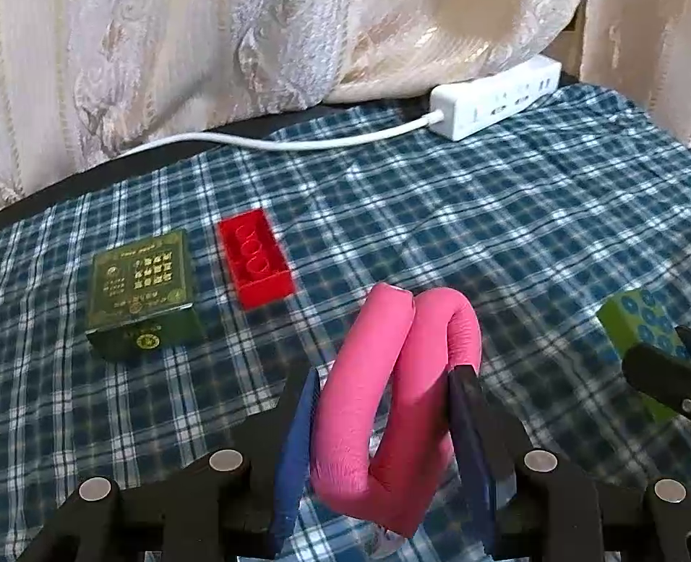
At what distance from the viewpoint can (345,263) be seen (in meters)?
0.274

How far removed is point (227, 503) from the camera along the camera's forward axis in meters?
0.074

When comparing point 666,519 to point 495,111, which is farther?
point 495,111

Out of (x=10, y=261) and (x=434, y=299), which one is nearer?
(x=434, y=299)

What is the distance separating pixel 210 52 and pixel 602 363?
35.6cm

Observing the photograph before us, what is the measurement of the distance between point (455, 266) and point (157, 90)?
289 mm

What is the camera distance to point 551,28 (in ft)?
1.078

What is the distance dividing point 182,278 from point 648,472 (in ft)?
0.851

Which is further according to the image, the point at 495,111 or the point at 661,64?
the point at 661,64

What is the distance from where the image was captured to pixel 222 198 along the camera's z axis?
1.091 feet

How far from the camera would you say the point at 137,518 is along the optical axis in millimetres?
70

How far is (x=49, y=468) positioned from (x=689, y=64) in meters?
0.738

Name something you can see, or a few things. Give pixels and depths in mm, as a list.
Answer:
- bent pink foam tube (392,406): 118 mm
- dark green box (144,298): 223 mm
- red brick (256,258): 253 mm

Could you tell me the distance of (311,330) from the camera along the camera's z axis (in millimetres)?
241

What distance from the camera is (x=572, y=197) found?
0.307m

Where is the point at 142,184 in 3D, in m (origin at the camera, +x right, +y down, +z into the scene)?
(-0.181, -0.083, 0.359)

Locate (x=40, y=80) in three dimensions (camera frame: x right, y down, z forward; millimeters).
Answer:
(-273, -169, 293)

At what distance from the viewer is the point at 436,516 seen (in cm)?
16.6
